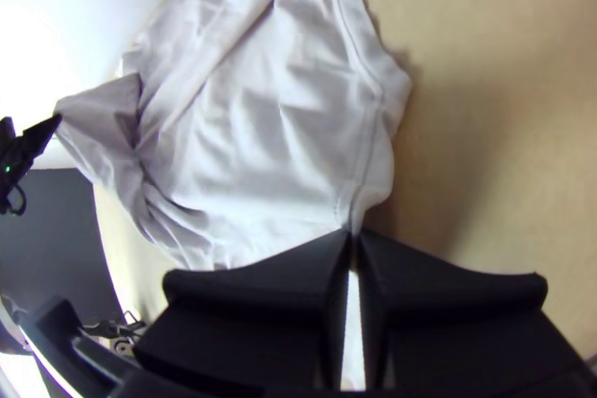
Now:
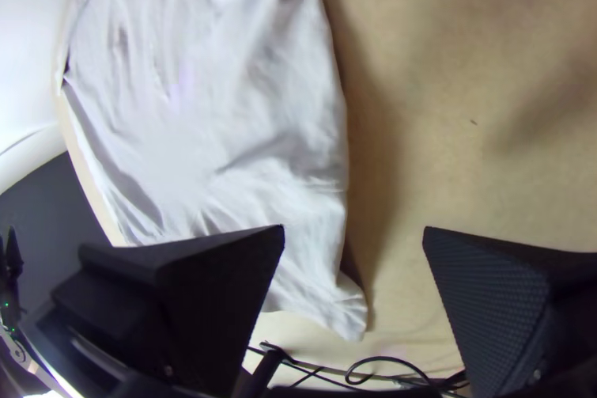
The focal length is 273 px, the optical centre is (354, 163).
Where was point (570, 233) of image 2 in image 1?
hidden
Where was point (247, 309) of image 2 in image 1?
on the gripper
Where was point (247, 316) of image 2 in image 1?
on the gripper
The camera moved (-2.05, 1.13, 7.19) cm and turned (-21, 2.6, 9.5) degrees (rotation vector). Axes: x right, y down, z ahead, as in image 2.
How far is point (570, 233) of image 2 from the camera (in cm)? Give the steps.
Same point in image 1: hidden, so can't triangulate
Depth ≈ 12.2 cm
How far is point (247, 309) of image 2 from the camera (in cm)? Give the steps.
Same point in image 1: it moves with the camera, so can't triangulate
Depth ≈ 7.8 cm
